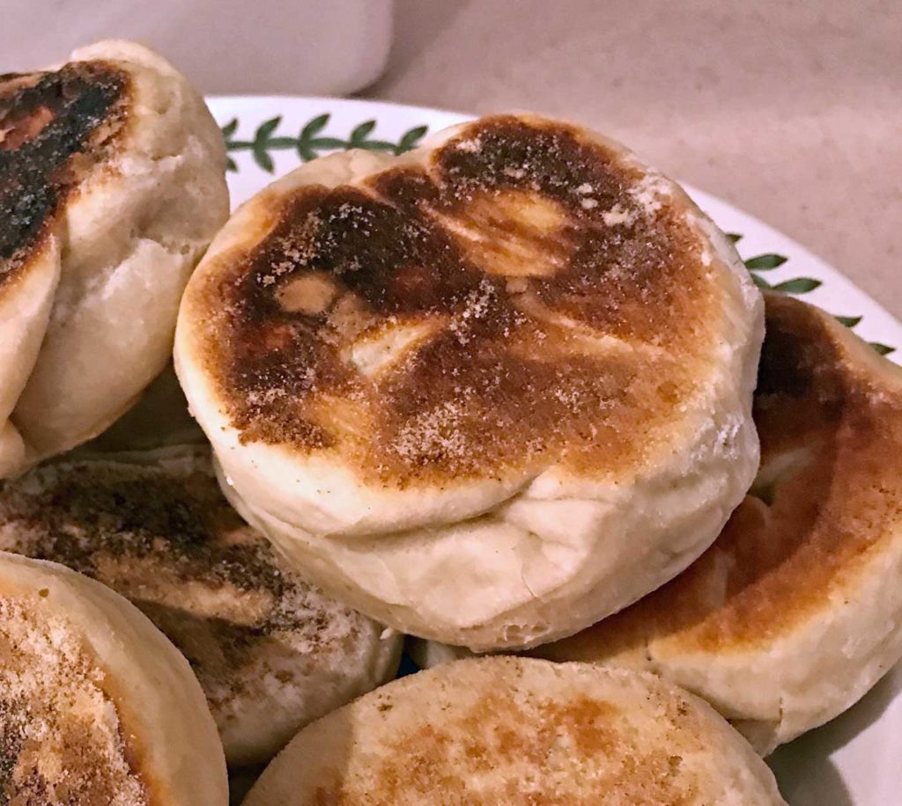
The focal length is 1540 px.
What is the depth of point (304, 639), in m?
0.26
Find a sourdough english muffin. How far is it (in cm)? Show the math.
Location: (478, 377)
Endpoints: (181, 333), (749, 418)
Size in pixels = √((749 − 181)² + (418 − 333)²) = 574 px
Physical size ≈ 8.8 cm
Distance from the camera = focal length × physical size / size in pixels = 1540 × 8.8 / 574 = 23.6 cm
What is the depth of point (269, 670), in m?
0.25
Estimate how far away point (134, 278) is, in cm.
24.4
